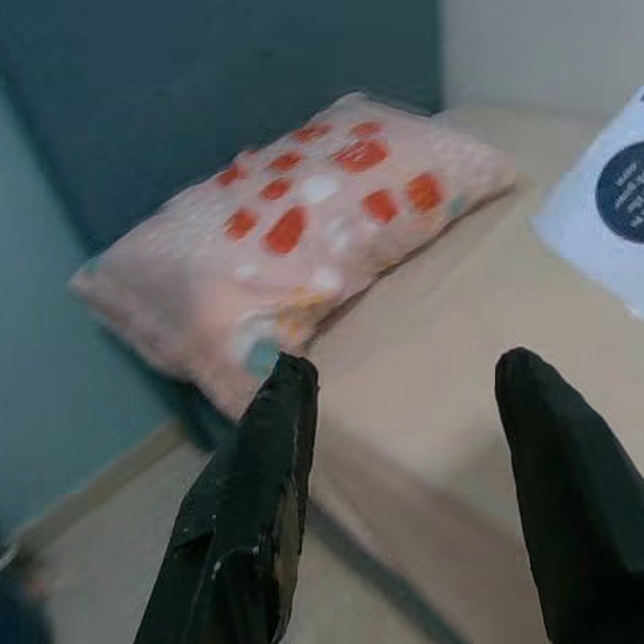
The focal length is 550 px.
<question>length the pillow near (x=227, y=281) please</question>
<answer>56.3 centimeters</answer>
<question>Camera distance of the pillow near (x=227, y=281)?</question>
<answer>63.5 centimeters</answer>
